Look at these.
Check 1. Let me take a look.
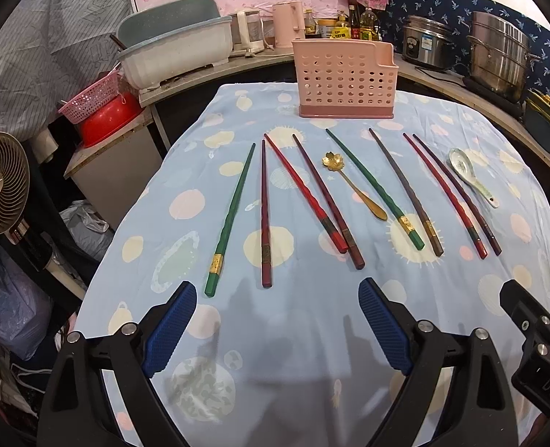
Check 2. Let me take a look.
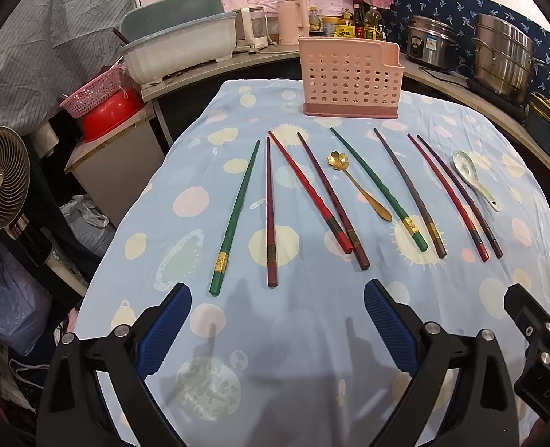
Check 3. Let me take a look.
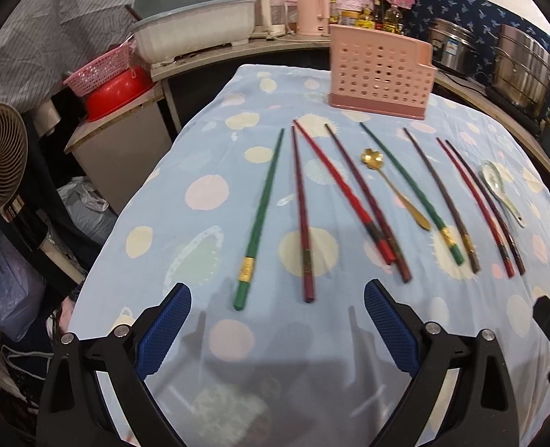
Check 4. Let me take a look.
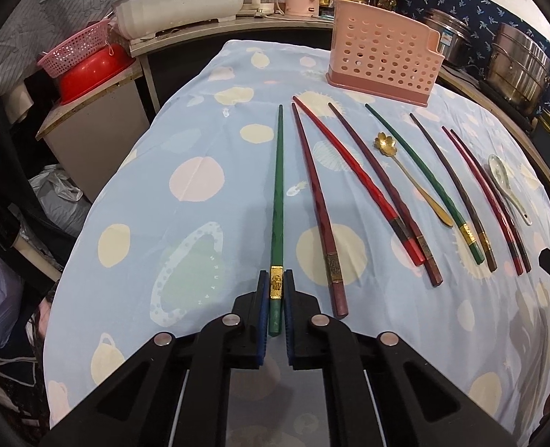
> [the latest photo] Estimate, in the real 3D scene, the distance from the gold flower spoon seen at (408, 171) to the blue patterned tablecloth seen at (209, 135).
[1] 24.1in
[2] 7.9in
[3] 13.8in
2
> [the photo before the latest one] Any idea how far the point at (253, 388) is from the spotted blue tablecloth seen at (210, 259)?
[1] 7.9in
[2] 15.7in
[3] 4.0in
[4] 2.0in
3
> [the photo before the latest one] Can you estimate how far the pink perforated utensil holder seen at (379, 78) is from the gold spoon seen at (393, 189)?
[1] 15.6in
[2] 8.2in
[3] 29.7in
2
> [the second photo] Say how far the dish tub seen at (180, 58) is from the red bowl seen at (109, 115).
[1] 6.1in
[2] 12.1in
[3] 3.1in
2
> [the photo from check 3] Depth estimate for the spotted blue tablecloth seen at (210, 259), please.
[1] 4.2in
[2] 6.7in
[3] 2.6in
2
